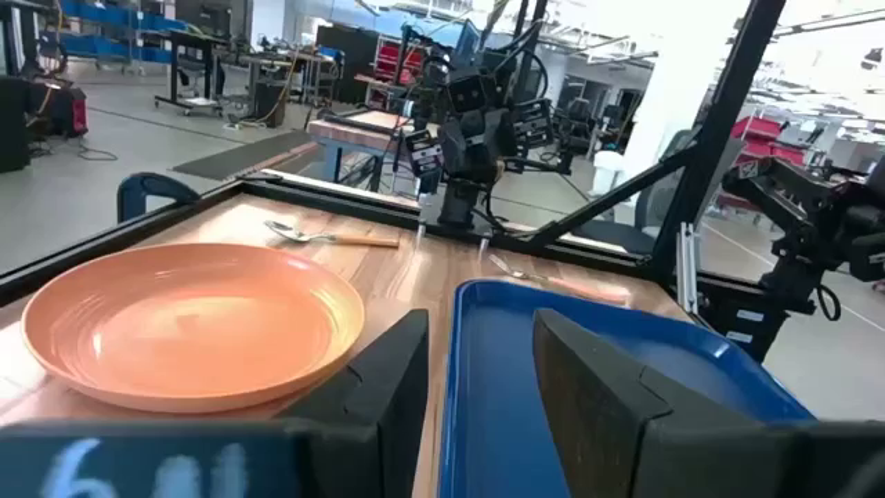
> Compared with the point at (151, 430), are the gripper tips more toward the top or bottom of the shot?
top
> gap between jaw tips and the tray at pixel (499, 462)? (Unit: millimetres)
254
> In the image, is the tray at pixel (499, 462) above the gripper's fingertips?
no
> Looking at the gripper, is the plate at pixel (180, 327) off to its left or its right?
left
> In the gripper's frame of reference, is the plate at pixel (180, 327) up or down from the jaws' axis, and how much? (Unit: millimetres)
138 down
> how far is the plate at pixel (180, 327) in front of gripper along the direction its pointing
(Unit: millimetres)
247
